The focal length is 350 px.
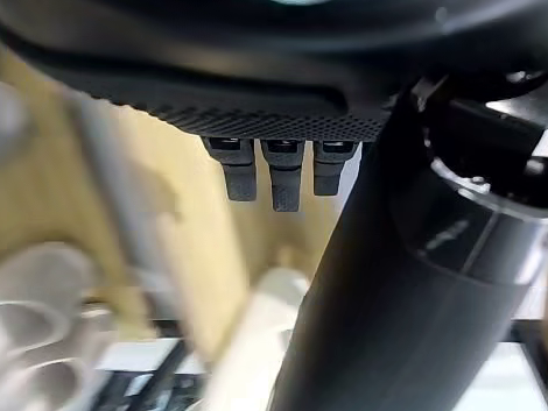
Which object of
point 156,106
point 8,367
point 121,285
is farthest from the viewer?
point 121,285

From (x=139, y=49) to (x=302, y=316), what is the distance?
5.4 centimetres

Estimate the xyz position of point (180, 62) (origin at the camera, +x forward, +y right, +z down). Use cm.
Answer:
(5.4, -1.4, -2.1)

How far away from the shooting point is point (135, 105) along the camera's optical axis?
0.231 ft

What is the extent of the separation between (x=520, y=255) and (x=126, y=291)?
63.5cm

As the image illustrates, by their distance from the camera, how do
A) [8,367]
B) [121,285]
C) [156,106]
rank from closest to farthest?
[156,106] < [8,367] < [121,285]

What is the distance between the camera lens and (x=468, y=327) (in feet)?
0.16

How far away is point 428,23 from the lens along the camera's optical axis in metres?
0.04

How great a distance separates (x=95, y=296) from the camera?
23.79 inches

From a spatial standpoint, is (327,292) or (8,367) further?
(8,367)

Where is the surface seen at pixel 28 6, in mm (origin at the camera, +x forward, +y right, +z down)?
(50, -32, -26)

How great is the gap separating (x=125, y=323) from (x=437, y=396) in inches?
25.69

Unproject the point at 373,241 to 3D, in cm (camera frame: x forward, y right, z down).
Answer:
(5.2, 1.5, 0.6)

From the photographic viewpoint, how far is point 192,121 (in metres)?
0.08

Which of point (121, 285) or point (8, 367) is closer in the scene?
point (8, 367)

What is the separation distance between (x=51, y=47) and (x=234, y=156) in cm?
7.8

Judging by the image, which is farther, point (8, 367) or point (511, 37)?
point (8, 367)

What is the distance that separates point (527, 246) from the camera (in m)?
0.04

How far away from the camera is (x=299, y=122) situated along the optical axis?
7.4 centimetres

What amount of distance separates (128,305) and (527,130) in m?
0.65

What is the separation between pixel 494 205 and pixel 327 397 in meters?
0.04

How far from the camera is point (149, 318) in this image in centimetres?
62.4

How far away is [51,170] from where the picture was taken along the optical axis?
1.736 feet
